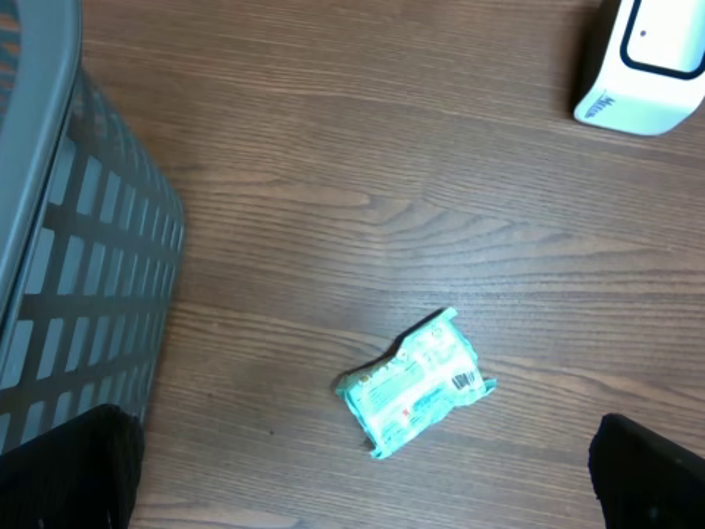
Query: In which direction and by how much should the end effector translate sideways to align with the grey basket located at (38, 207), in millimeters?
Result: About 101 mm to the left, I think.
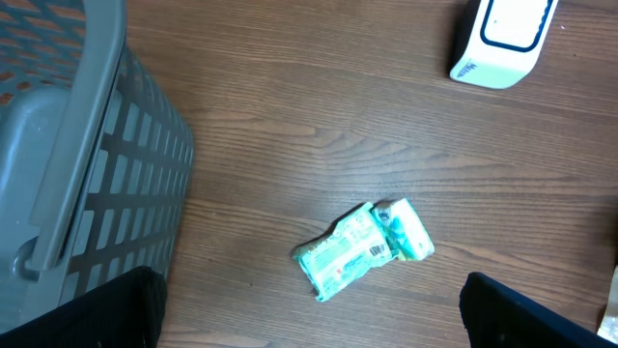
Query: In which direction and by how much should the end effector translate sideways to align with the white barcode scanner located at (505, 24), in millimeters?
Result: About 235 mm to the right, I think.
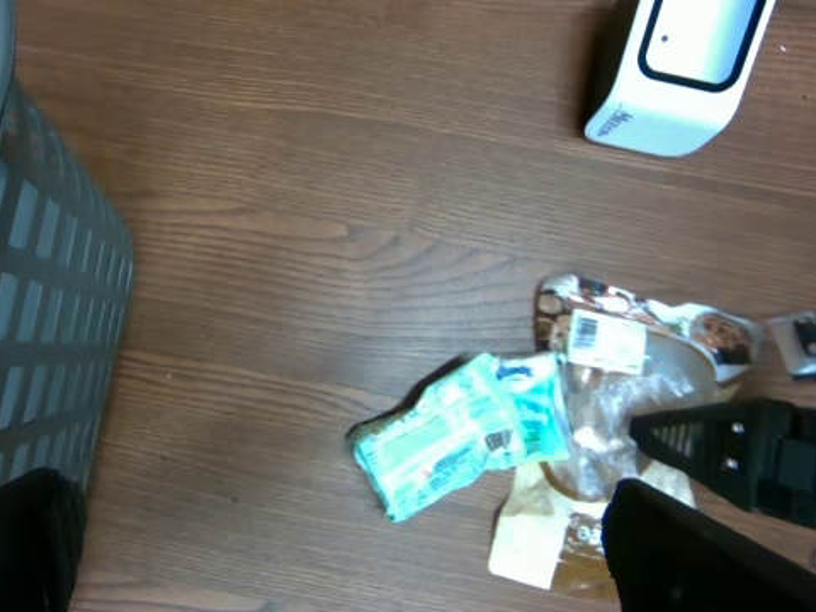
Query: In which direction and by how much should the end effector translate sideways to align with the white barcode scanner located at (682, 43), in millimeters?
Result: About 235 mm to the right, I think.
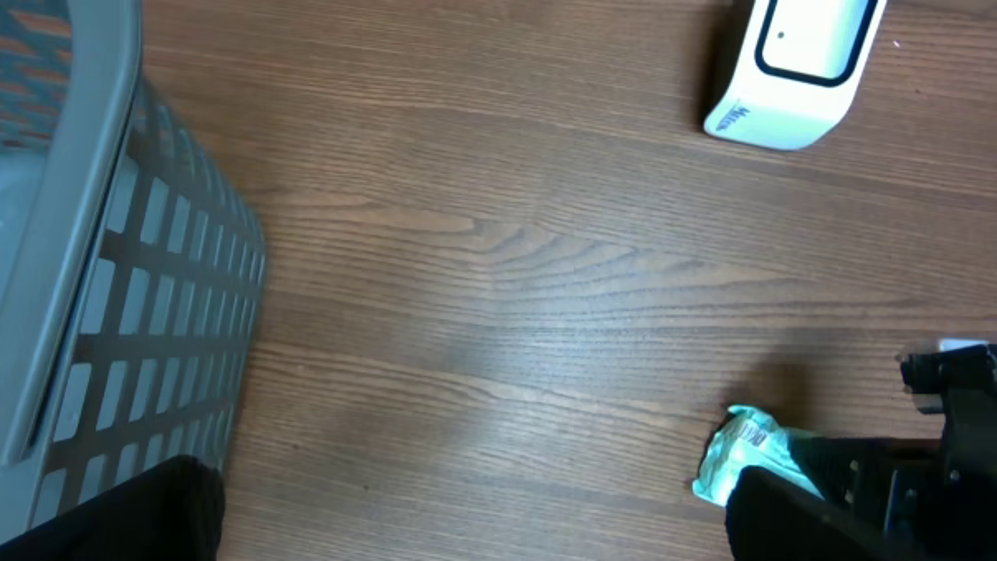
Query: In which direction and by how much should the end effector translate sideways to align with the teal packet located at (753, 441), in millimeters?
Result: About 208 mm to the right, I think.
